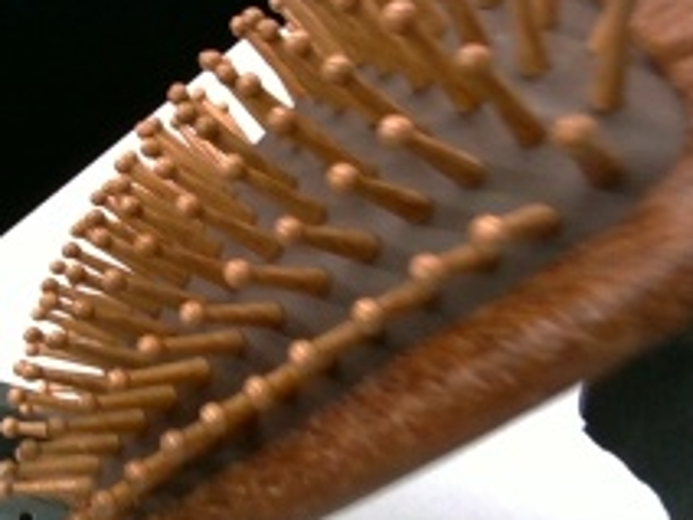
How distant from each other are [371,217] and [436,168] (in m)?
0.011

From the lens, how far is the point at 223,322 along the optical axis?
0.103 meters

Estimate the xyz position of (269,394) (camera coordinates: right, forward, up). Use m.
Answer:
(-0.010, 0.091, -0.017)

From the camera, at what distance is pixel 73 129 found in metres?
1.356

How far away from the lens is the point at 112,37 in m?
1.374

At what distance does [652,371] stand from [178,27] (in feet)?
4.961

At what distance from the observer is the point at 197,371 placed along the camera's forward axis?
0.103 m

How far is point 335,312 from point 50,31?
54.81 inches

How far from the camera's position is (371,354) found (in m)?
0.088

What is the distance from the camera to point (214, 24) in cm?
151.0

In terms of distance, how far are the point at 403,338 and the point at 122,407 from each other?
0.158 feet

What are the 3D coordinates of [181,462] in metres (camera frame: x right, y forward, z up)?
(-0.023, 0.095, -0.028)

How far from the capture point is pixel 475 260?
0.234 feet

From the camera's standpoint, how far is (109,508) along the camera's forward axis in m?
0.098

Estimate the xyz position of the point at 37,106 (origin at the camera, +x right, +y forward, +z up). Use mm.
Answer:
(-598, 1294, 300)

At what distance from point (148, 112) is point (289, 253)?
57.28 inches

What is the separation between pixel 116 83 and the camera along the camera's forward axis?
4.587 feet
